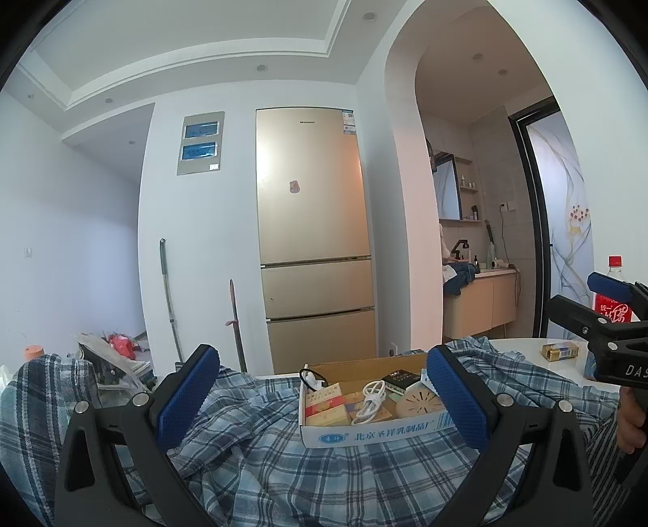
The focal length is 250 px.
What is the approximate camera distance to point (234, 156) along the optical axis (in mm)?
1529

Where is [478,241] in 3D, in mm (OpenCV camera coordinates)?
(1403, -291, 1931)

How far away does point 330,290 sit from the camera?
1.163m

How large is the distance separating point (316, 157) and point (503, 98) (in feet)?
6.278

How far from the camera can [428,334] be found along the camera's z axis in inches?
54.22

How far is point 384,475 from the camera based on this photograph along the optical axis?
197 millimetres

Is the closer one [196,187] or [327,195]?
[327,195]

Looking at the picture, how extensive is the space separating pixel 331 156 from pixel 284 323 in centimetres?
84.1

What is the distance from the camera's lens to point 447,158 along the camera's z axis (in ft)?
6.117

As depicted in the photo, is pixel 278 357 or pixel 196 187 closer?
pixel 278 357

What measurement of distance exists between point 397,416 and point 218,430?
244 millimetres

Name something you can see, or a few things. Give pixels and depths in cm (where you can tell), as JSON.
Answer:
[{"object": "white table", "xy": [523, 348]}, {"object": "small yellow pack", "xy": [561, 351]}, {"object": "open cardboard box", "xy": [364, 435], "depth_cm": 25.2}, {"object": "gold fridge", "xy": [311, 243], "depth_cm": 114.1}, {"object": "blue plaid shirt", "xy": [324, 478], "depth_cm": 20.1}, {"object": "red drink bottle", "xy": [613, 308]}]

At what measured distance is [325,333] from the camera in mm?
1160

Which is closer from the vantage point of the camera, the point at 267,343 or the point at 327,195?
the point at 327,195

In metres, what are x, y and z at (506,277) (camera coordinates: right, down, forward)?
(1.337, 0.026, 1.474)

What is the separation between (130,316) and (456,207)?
160.32 inches

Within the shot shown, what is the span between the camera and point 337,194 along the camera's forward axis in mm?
1160

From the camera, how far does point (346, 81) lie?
164.4 centimetres
